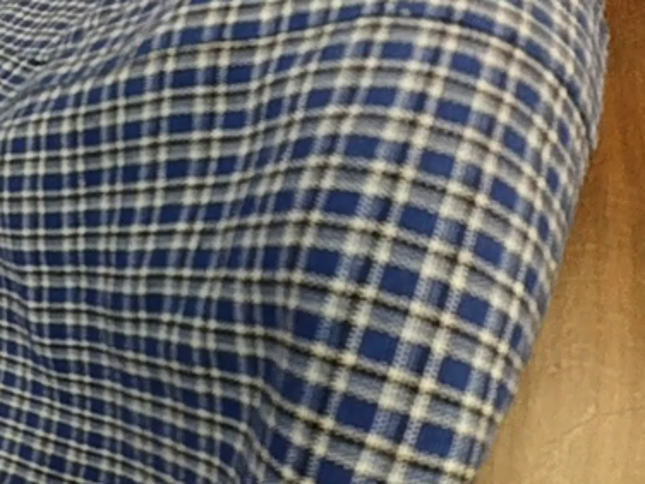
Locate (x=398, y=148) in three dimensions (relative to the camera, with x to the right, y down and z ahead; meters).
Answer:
(0.009, -0.011, 0.068)

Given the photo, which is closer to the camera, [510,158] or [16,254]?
[510,158]

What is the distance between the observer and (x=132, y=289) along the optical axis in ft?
0.33

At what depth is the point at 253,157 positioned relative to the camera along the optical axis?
0.08m

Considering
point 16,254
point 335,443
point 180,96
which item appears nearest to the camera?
point 335,443

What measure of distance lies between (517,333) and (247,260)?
3.7 cm

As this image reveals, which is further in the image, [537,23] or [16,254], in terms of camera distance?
[16,254]

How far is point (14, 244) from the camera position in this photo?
114 millimetres

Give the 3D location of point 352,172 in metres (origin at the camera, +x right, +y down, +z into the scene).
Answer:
(0.004, -0.008, 0.069)

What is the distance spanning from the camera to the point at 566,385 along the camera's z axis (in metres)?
0.12

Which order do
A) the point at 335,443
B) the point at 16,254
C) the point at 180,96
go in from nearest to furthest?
the point at 335,443, the point at 180,96, the point at 16,254

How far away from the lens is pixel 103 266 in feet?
0.34

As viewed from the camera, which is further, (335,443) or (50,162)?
(50,162)

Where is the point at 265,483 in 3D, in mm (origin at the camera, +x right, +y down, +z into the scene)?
(-7, 30, 68)

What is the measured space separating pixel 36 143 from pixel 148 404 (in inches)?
2.26

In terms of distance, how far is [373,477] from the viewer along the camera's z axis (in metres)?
0.06

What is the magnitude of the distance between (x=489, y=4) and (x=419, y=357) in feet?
0.15

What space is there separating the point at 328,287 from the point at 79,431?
2.98 inches

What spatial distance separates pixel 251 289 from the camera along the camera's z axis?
0.08 metres

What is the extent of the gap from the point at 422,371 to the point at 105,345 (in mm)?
69

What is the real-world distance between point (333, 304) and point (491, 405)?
0.02 meters

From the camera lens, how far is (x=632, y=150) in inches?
5.89

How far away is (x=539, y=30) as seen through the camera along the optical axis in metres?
0.07
